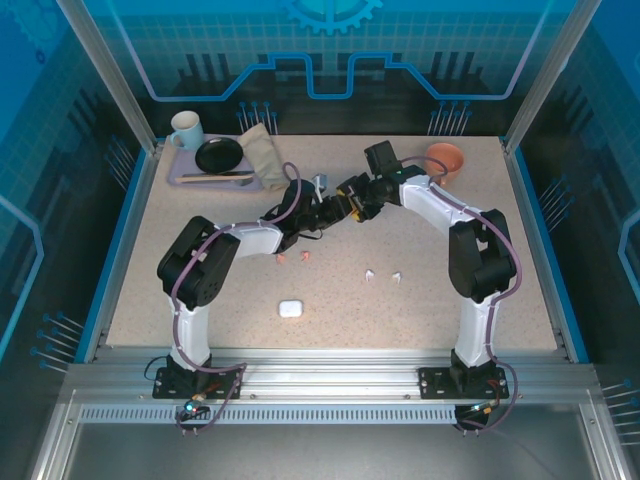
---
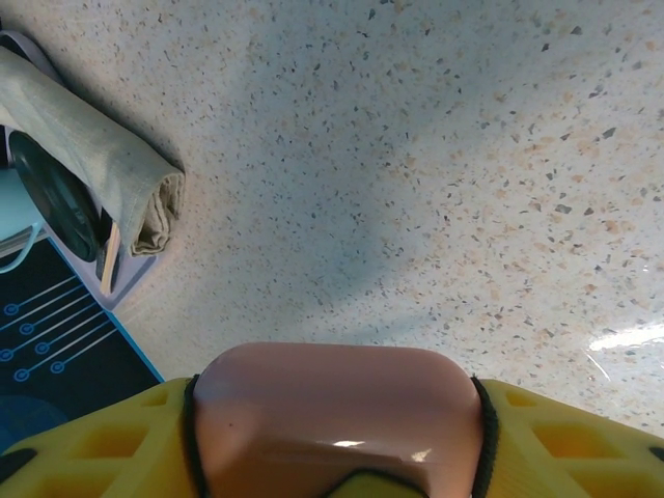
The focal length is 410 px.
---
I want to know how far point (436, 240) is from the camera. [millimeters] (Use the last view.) 180
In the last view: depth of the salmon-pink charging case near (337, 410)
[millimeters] 72
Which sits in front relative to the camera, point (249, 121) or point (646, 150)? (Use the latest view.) point (646, 150)
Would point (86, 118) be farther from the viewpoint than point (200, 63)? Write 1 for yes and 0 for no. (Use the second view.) 1
